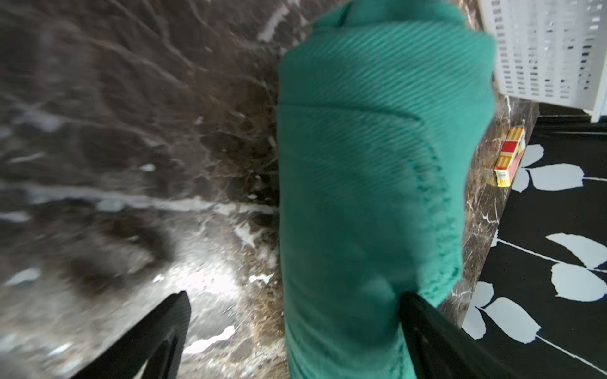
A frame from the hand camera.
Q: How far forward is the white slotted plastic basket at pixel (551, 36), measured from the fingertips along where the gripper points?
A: The white slotted plastic basket at pixel (551, 36): 0.18 meters.
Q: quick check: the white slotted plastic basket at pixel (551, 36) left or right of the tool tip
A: From what I can see, right.
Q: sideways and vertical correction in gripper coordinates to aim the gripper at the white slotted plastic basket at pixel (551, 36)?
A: To center the white slotted plastic basket at pixel (551, 36) on the tool axis, the gripper moves 0.25 meters to the right and 0.12 meters up.
